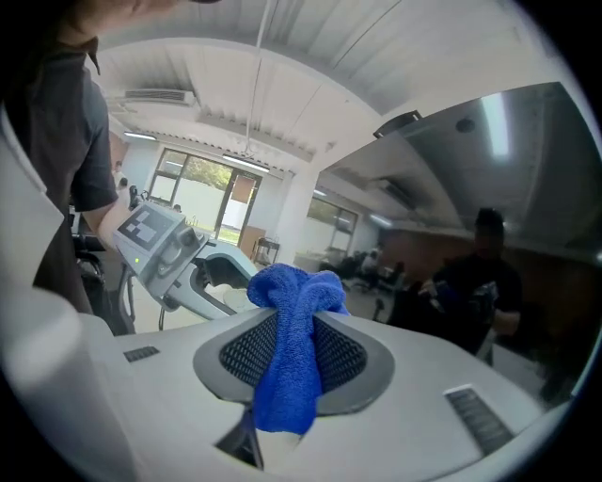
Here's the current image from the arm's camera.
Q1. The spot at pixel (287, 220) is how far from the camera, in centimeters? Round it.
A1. Around 314 centimeters.

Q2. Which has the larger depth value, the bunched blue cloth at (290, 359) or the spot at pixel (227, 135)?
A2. The spot at pixel (227, 135).

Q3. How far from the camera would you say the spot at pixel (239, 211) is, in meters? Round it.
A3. Around 4.00 meters.

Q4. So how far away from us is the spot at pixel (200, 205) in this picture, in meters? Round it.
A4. Around 3.54 meters.

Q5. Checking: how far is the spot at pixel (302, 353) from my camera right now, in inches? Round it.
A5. Around 3 inches.

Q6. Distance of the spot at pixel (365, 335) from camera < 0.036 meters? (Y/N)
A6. N.

